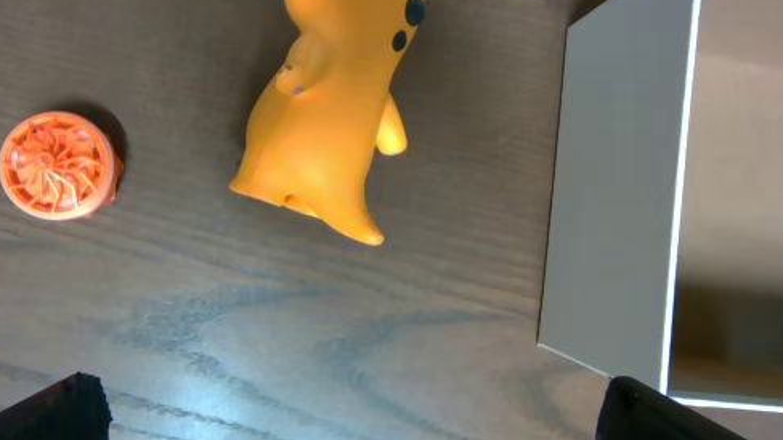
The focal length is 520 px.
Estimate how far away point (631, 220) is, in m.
0.23
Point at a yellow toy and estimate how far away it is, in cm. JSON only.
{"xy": [326, 114], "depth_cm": 22.0}
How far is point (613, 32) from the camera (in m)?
0.26
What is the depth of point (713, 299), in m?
0.31
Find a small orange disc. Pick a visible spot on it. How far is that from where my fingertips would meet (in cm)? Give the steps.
Where the fingertips would meet: at (342, 403), depth: about 9.5 cm
Small orange disc: at (61, 167), depth: about 24.6 cm
Forward = object depth - fingertip depth = 24.6 - 9.5 = 15.1 cm
Right of the fingertips: about -13.4 cm
Down from the fingertips: about -5.8 cm
Straight-line distance = sqrt(forward^2 + right^2 + down^2) = sqrt(15.1^2 + (-13.4)^2 + (-5.8)^2) = 21.0 cm
